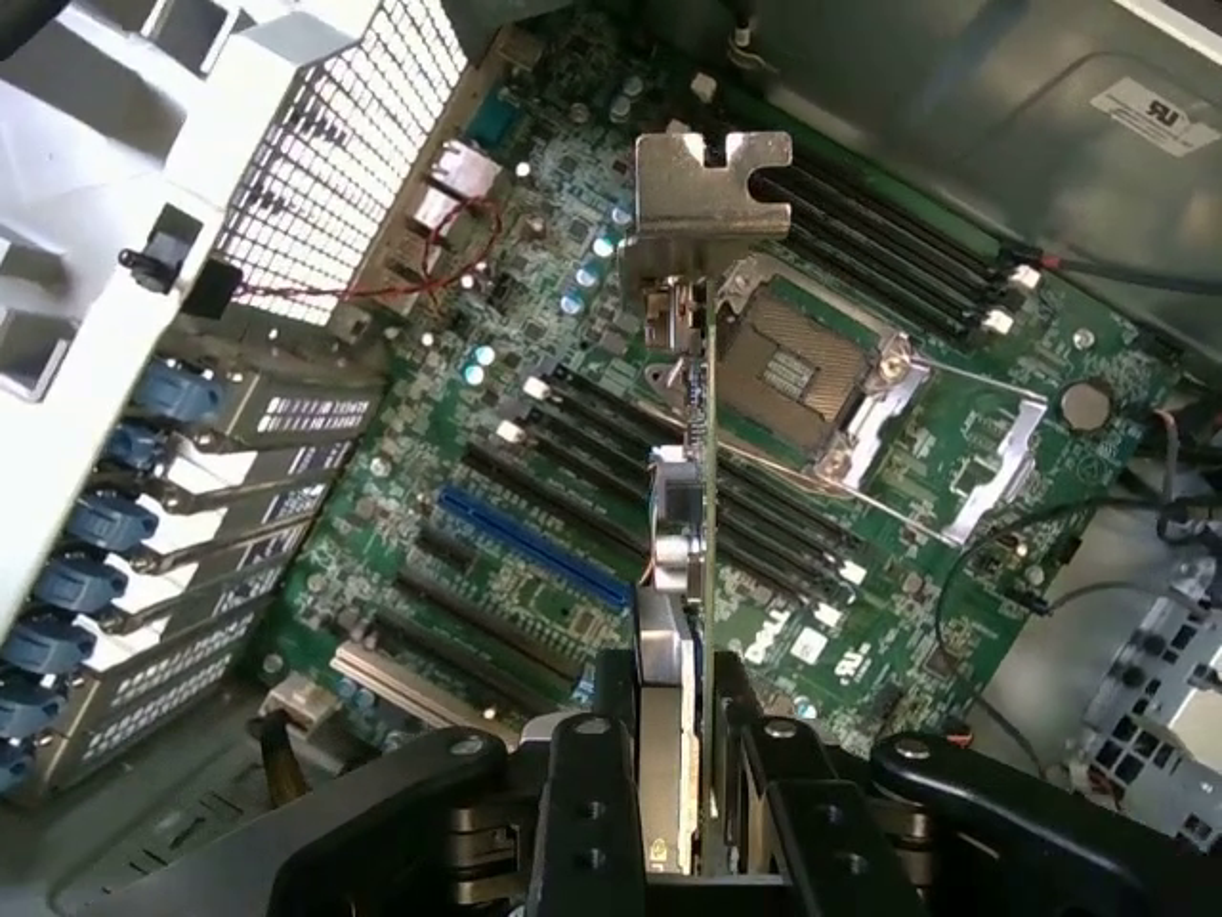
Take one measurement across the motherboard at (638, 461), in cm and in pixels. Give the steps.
Real size ~ 30.2 cm
Edge pixels: (370, 304), (994, 670)
Size in the image = sqrt((994 - 370)**2 + (670 - 304)**2) = 723 px
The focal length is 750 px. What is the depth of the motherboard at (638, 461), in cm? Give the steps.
Depth = focal length * real size / size in the image = 750 * 30.2 / 723 = 31.3 cm
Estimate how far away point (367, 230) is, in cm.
27.0
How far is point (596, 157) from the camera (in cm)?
31.0
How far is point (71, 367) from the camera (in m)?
0.168
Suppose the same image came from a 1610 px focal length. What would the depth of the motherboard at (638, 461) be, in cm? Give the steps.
Depth = focal length * real size / size in the image = 1610 * 30.2 / 723 = 67.3 cm
